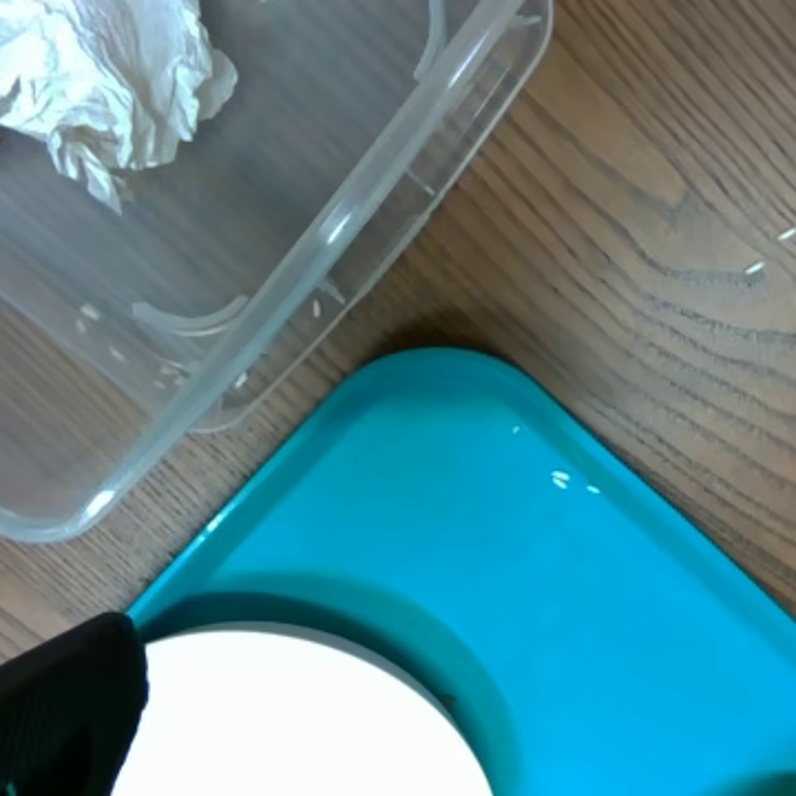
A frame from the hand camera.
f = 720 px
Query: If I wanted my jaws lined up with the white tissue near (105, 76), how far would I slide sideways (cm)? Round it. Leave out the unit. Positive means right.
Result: -10
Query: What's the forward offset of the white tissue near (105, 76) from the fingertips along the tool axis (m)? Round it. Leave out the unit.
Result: 0.14
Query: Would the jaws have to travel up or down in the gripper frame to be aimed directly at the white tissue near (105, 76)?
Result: up
